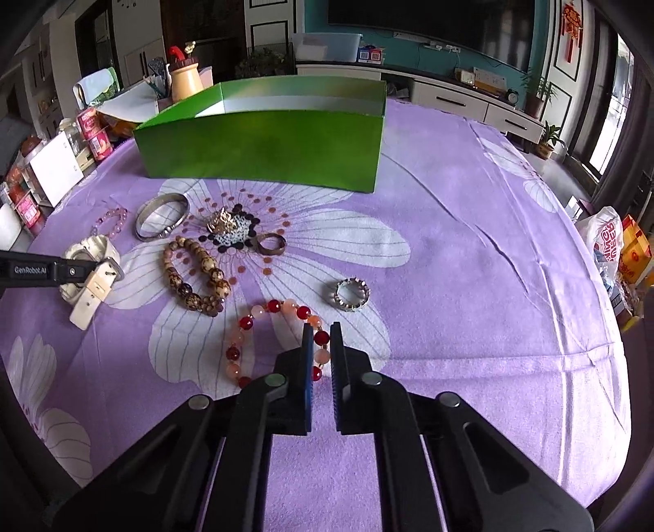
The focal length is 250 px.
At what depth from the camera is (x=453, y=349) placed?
130 mm

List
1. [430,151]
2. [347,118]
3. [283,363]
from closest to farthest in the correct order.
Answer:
[283,363] → [347,118] → [430,151]

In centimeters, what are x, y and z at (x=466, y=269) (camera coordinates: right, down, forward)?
(10.8, 0.2, 16.7)

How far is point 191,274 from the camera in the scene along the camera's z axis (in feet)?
0.541

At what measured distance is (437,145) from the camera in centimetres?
30.7

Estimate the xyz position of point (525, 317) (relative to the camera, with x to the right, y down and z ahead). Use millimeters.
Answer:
(149, 38, 139)

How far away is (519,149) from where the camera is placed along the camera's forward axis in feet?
5.043

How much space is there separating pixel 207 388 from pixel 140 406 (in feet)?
0.164

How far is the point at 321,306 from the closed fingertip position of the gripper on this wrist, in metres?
0.025

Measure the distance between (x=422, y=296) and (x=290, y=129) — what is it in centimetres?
16.3

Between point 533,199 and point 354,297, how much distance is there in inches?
11.57

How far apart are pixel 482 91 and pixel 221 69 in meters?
3.224

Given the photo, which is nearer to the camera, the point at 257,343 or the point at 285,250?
the point at 257,343

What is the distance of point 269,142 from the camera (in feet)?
0.648

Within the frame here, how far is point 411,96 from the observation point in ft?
4.758

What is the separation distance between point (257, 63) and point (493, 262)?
2.114m

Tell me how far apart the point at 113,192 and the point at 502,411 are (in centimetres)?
45.8

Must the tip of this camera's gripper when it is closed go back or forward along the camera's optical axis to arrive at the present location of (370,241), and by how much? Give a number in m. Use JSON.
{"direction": "forward", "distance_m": 0.055}

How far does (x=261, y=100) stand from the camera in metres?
0.341

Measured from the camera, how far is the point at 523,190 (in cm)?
25.1

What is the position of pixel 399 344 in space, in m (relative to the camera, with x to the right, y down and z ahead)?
(0.044, 0.044, 0.134)

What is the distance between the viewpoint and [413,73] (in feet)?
4.255

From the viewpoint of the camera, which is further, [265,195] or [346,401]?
[265,195]

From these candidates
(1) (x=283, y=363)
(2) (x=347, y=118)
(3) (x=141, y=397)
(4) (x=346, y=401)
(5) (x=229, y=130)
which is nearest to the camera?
(4) (x=346, y=401)

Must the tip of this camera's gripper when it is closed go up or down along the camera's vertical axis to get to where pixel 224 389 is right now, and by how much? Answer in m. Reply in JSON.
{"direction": "down", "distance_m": 0.030}

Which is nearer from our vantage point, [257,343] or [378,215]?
[257,343]

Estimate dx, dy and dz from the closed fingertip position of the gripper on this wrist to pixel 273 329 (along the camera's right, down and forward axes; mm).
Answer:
(-30, 0, 11)
